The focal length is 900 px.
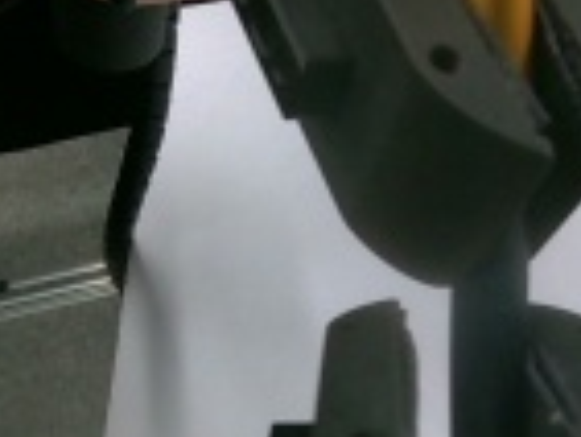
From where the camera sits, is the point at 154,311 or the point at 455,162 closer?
the point at 455,162

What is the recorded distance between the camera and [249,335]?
299 mm

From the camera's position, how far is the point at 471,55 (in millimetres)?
78

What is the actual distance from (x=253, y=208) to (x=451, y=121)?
283mm

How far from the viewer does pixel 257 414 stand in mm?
270

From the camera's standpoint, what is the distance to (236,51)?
470mm

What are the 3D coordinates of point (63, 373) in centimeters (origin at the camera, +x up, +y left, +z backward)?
(-22.7, 32.7, -132.1)

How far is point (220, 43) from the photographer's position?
0.482 metres

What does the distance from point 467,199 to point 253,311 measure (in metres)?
0.235

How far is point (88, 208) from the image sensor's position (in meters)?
1.685

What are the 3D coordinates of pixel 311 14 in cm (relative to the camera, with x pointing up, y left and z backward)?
(2.0, -0.2, -9.0)

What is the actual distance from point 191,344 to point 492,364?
230 millimetres

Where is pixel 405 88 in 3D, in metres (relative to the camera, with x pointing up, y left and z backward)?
(0.011, -0.010, -0.078)

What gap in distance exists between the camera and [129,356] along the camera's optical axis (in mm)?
305

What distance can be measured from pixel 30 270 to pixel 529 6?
155.1cm

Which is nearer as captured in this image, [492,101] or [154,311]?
[492,101]

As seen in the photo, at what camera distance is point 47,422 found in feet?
4.101

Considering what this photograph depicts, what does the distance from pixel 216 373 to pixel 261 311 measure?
0.030 meters

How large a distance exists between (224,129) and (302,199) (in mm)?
72

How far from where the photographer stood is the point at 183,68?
0.468 meters
